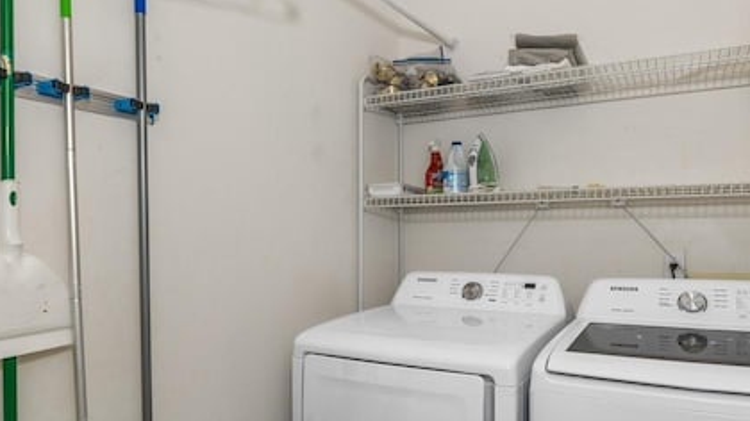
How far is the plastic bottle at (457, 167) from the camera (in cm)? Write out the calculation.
Edge pixels: (456, 140), (455, 193)
True size across the view ≈ 21.5 cm
Size in pixels = √((456 - 455)² + (193 - 140)²) = 53 px
Focal length ≈ 510 px
Distance from the camera = focal length · true size / size in pixels = 510 · 21.5 / 53 = 206.9 cm
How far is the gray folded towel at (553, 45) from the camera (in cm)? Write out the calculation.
Edge pixels: (514, 49), (582, 49)
True size across the view ≈ 24.7 cm
Size in pixels = 582 - 514 = 68 px
Distance from the camera = focal length · true size / size in pixels = 510 · 24.7 / 68 = 185.2 cm
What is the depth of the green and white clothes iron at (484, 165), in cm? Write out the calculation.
Edge pixels: (482, 133), (482, 189)
True size across the view ≈ 22.8 cm
Size in pixels = 189 - 133 = 56 px
Distance from the camera = focal length · true size / size in pixels = 510 · 22.8 / 56 = 207.6 cm
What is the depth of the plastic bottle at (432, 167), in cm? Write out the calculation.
Edge pixels: (434, 142), (433, 192)
True size across the view ≈ 21.4 cm
Size in pixels = √((434 - 433)² + (192 - 142)²) = 50 px
Distance from the camera = focal length · true size / size in pixels = 510 · 21.4 / 50 = 218.3 cm
